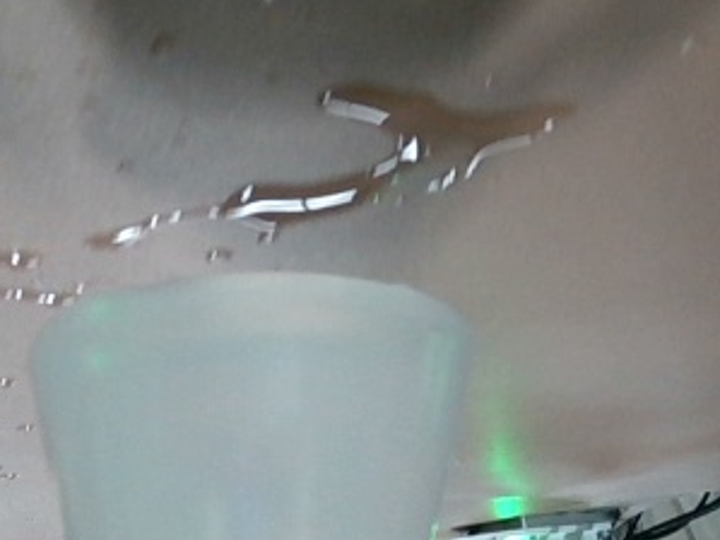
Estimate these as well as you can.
From the look of it, point 254,283 is 12.6 cm from the camera.
The camera is separated from the bottle near 249,531 by 12.1 cm.
Relative to the camera, point 302,114 sits at a depth of 17.1 cm.
Point 227,136 sits 17.4 cm from the camera.
